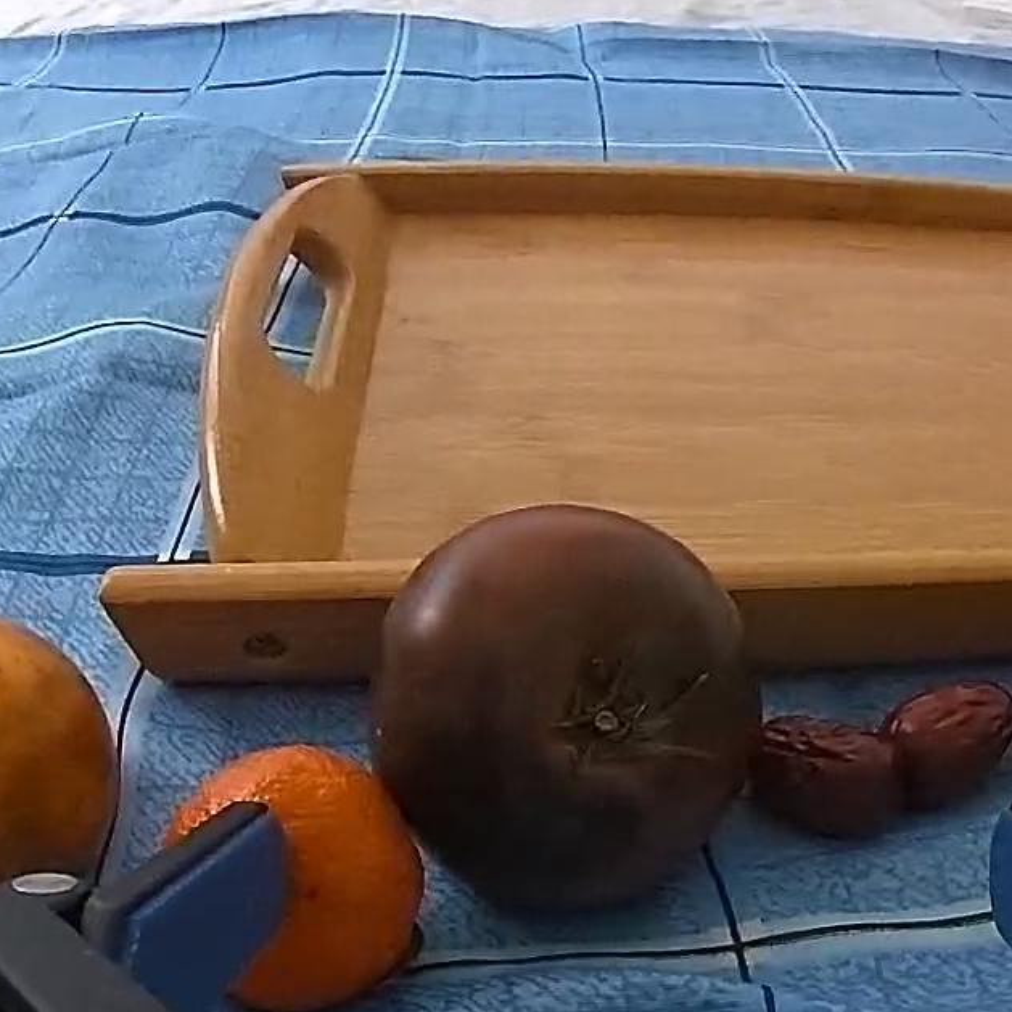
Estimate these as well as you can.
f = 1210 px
Q1. teleop here, will the dark purple fruit at 560,702 fit between the pads at 10 centimeters open?
[A] No
[B] Yes
A1. [B] Yes

Q2. What's the z-distance of the dark purple fruit at 560,702 from the camera?
[A] 12 centimeters
[B] 18 centimeters
[C] 25 centimeters
A2. [B] 18 centimeters

Q3. Distance of the wooden tray from the lens?
[A] 33 centimeters
[B] 15 centimeters
[C] 7 centimeters
A3. [A] 33 centimeters

